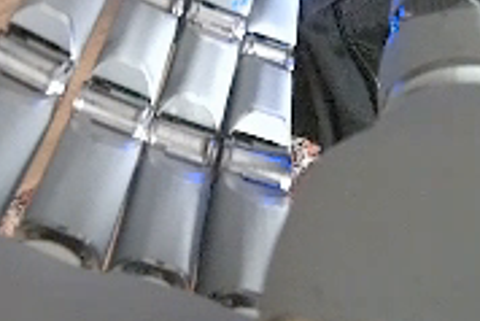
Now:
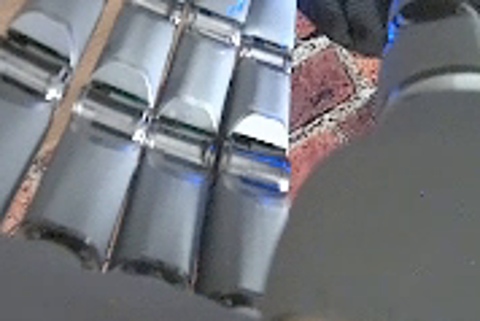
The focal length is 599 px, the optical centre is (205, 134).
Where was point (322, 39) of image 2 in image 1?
hidden
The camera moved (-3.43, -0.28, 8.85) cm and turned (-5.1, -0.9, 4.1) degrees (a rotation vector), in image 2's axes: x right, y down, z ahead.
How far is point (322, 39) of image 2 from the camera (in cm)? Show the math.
Match in image 1: hidden, so can't triangulate
Estimated depth ~ 59.3 cm
